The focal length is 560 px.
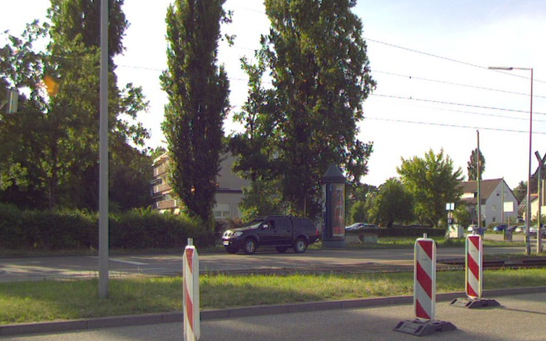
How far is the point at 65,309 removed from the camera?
7.25 m

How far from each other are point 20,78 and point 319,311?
20508 mm

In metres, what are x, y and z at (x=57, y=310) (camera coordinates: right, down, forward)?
(-2.84, 1.76, 7.23)

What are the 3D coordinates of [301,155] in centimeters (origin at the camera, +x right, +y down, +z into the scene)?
(224, -113, 4462)

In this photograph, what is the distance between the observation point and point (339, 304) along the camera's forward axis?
8859 millimetres

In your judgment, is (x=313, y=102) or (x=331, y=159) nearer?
(x=313, y=102)

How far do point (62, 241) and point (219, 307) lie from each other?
20.9m

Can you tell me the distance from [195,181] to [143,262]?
25.5m

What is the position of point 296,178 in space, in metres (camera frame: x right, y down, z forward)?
(1.71, 0.55, 40.87)

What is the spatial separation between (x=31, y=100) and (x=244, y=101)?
1835 centimetres

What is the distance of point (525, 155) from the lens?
84.8ft

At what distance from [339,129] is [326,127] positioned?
1462 millimetres

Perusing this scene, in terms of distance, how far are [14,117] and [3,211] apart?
419 centimetres

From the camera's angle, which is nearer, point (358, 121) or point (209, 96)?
point (209, 96)

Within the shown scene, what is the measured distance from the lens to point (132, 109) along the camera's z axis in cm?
3006

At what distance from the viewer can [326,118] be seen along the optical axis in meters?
40.6

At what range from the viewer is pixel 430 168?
2640 inches

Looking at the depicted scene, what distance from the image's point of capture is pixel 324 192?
118ft

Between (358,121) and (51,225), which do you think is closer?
(51,225)

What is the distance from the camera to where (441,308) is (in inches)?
354

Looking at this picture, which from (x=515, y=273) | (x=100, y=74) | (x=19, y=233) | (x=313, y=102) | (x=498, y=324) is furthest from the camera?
(x=313, y=102)

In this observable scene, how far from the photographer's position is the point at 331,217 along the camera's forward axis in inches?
1397

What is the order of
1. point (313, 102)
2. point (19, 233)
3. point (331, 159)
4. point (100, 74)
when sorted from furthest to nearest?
point (331, 159)
point (313, 102)
point (19, 233)
point (100, 74)
